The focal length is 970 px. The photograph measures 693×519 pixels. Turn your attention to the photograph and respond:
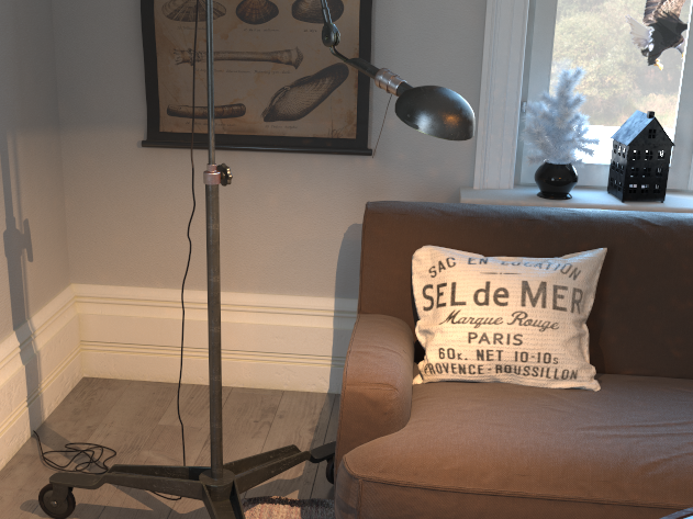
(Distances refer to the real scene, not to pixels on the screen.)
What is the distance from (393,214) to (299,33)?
2.58 ft

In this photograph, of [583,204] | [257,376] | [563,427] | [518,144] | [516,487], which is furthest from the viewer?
[257,376]

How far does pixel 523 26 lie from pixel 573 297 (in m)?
1.01

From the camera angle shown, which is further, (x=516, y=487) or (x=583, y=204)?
(x=583, y=204)

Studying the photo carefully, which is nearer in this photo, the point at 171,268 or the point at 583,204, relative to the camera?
the point at 583,204

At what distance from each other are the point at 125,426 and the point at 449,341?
1.25 meters

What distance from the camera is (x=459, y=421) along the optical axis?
233cm

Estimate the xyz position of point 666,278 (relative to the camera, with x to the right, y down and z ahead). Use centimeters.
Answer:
(87, 5, 270)

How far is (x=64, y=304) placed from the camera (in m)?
3.42

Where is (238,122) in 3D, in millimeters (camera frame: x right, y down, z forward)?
(-363, -461, 3292)

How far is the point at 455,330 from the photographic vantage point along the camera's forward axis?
8.42 ft

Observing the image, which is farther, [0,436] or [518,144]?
[518,144]

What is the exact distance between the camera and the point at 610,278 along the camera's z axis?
271 cm

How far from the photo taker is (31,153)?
3145mm

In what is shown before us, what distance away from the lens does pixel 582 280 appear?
2598mm

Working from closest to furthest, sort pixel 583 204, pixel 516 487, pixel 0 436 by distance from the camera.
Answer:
1. pixel 516 487
2. pixel 0 436
3. pixel 583 204

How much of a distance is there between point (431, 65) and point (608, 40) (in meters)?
0.57

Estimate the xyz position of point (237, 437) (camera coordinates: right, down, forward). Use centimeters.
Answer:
(-36, 58, 316)

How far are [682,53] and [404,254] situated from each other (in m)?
1.19

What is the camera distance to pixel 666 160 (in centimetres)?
310

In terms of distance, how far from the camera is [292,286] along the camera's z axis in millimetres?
3470

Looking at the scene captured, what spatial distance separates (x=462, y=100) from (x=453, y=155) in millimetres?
1512

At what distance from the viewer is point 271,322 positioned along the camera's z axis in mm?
3484
